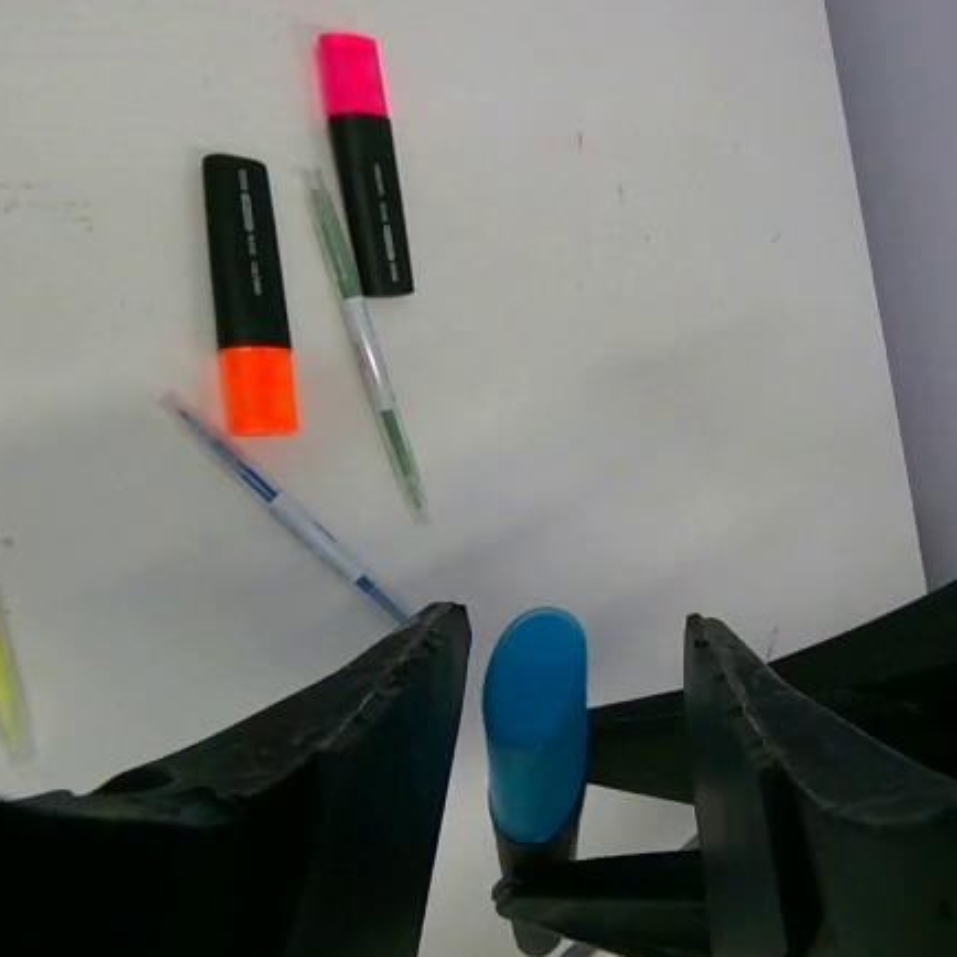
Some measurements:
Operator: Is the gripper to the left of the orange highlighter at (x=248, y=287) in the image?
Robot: no
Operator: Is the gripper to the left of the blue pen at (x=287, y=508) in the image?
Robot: no
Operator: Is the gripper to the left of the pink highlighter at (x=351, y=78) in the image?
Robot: no
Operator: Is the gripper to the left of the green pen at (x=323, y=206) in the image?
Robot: no
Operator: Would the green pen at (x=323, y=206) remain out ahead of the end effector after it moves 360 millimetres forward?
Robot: no
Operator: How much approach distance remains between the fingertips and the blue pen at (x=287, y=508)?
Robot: 141 millimetres
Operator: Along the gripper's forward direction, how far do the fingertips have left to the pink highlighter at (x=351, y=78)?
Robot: 283 millimetres
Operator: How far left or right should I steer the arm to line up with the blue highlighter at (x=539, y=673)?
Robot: left 4 millimetres
